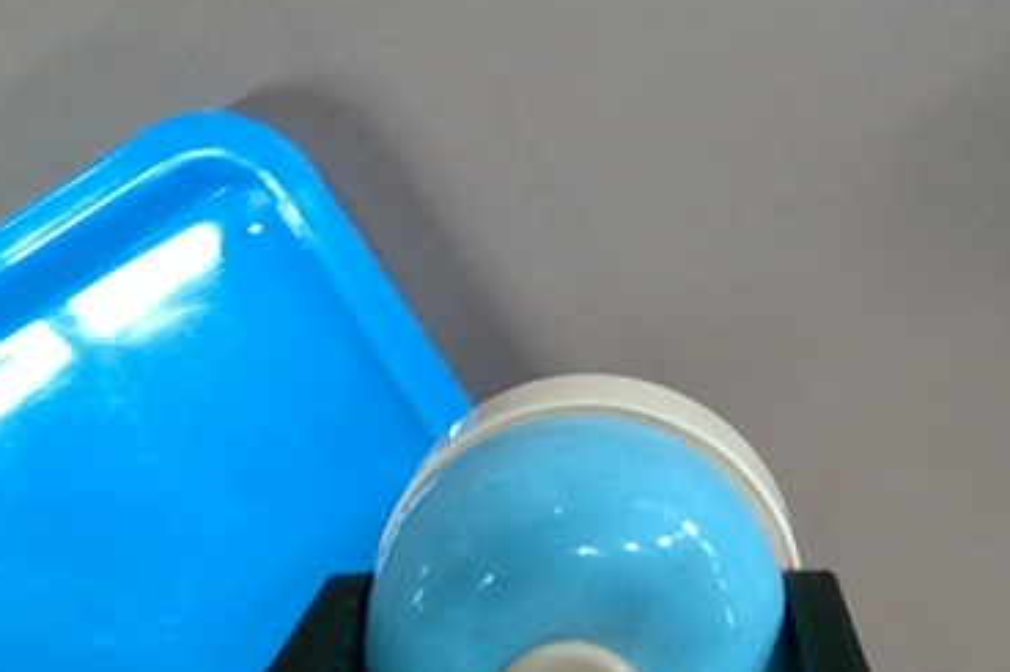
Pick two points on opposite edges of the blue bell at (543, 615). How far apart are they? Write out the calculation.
True size: about 5.3 cm
Endpoints: (372, 596), (781, 642)
Size in pixels = sqrt((781 - 372)^2 + (642 - 596)^2) = 412 px
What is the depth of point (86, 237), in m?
0.32
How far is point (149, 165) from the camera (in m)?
0.31
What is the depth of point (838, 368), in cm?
35.7
